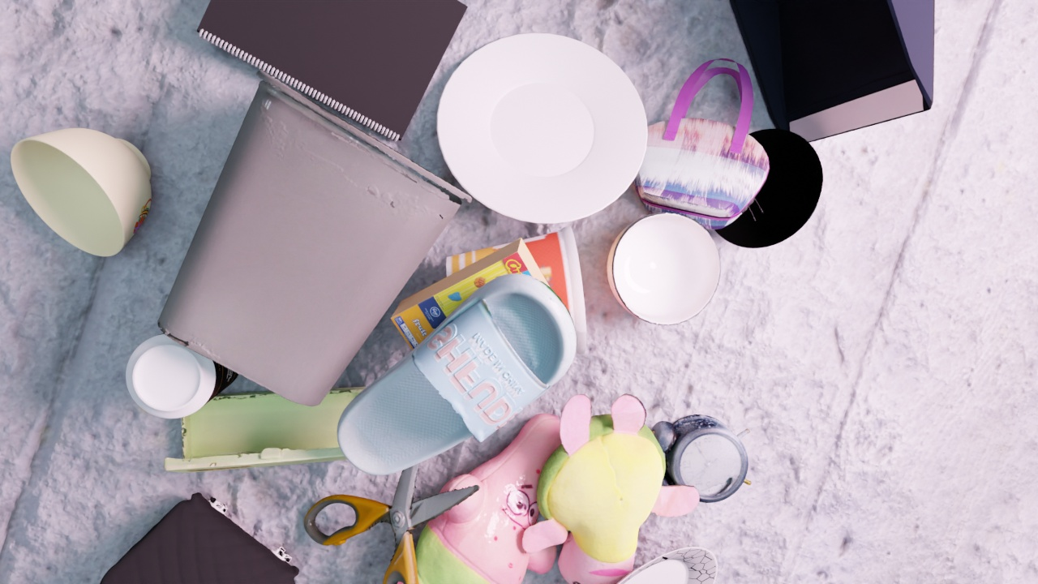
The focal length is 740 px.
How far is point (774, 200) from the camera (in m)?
0.746
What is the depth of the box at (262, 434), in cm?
72.4
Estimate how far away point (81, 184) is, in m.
0.638
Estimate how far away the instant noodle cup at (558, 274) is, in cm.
72.4
